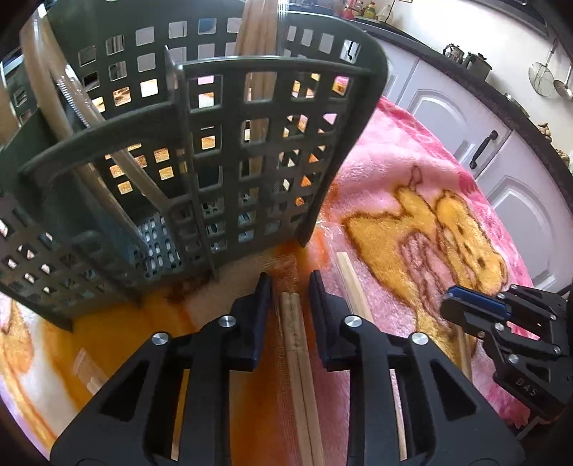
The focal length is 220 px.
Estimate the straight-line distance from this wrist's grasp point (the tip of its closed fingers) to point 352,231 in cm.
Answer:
6.2

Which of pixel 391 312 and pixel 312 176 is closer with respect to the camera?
pixel 312 176

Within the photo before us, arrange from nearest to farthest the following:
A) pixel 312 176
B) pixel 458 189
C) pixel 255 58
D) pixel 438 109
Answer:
1. pixel 255 58
2. pixel 312 176
3. pixel 458 189
4. pixel 438 109

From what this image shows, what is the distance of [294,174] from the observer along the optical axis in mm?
85

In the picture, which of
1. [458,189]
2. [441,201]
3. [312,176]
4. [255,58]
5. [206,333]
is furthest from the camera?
[458,189]

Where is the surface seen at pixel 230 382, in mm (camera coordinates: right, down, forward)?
(-27, 76, 87)

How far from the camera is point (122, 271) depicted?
7.5 centimetres

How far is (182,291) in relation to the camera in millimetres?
107

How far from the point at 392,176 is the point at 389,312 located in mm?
132

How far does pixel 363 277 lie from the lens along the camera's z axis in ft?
0.44

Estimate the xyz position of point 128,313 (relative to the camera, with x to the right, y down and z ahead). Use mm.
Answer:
(-87, 47, 93)

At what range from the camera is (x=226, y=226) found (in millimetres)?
91

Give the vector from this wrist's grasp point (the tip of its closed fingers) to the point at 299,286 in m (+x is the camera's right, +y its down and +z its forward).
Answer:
(0.008, -0.001, -0.007)

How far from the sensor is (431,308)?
129 mm

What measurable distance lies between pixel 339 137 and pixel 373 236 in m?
0.10

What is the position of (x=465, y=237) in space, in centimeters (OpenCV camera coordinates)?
(19.5, 1.0, 18.2)

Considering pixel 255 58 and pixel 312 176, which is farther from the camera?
pixel 312 176

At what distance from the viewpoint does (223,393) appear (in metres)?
0.05

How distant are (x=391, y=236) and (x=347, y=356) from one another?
0.12m

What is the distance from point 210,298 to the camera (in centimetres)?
10.9

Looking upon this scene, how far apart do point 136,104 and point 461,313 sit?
232mm

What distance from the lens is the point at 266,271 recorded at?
0.12 metres

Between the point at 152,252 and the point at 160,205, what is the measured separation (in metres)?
0.07

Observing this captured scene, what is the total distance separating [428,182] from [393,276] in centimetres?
14.5

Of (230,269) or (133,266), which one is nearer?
(133,266)

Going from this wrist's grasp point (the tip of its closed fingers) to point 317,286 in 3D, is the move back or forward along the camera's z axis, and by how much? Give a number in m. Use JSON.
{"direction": "back", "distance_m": 0.026}

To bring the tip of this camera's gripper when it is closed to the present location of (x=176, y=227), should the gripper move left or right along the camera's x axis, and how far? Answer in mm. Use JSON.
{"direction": "left", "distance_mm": 40}
